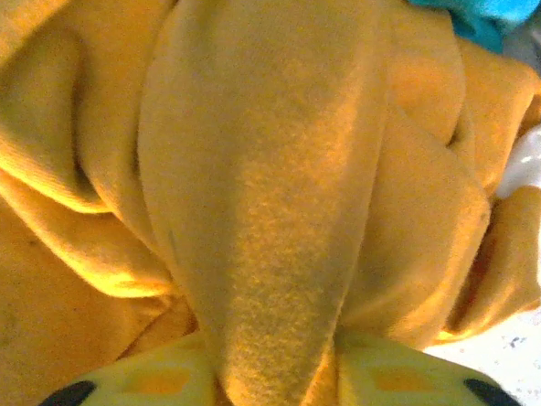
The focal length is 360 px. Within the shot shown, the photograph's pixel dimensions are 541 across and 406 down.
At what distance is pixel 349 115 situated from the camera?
0.224 ft

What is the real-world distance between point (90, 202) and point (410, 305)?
77 millimetres

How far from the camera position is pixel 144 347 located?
102 mm

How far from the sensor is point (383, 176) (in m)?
0.084

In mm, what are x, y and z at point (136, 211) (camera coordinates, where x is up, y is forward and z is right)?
(-2, 76, -29)

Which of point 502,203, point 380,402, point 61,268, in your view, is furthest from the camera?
point 502,203

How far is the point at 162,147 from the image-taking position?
7.1 centimetres

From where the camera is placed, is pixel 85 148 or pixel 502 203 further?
pixel 502 203

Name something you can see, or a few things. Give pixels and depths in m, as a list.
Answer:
- mustard-yellow t-shirt (270, 216): 0.065 m

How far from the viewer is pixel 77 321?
100mm

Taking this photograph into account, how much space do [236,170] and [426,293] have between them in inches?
2.18

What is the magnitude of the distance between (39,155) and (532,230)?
138 mm

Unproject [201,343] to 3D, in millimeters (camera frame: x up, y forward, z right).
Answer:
(-31, 79, -15)

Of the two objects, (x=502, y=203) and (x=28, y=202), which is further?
(x=502, y=203)

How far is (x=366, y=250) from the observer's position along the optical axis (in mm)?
82

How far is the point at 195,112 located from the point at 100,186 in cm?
2.7

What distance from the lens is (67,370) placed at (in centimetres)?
9.7

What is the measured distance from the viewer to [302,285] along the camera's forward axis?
0.065m
